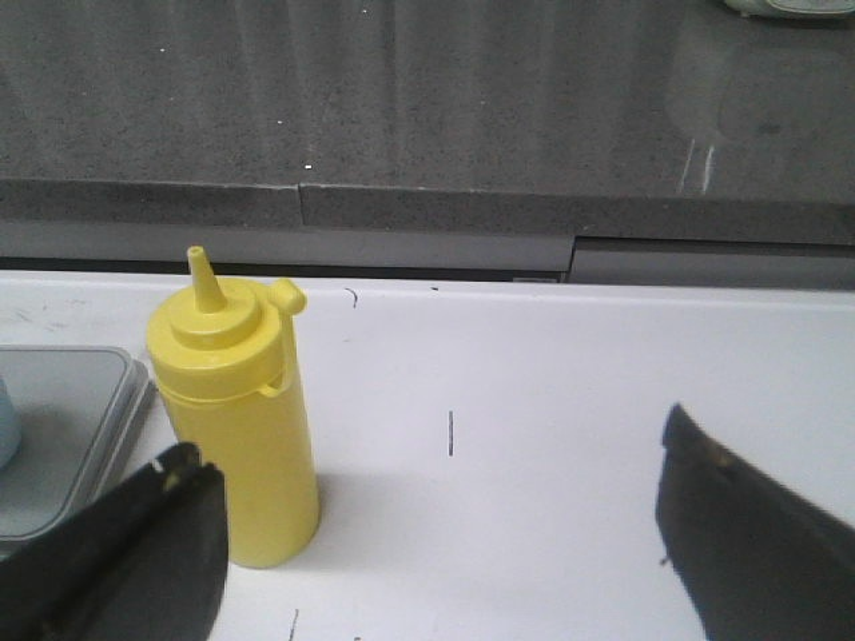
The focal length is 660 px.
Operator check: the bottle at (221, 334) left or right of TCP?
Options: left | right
left
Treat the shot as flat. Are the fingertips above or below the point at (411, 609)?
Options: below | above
above
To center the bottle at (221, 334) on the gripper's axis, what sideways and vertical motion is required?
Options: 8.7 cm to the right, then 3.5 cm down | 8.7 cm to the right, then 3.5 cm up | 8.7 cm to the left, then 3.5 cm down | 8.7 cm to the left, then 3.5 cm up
8.7 cm to the left, then 3.5 cm down
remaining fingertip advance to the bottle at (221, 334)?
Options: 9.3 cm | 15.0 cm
15.0 cm
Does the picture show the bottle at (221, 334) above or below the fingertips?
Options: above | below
above
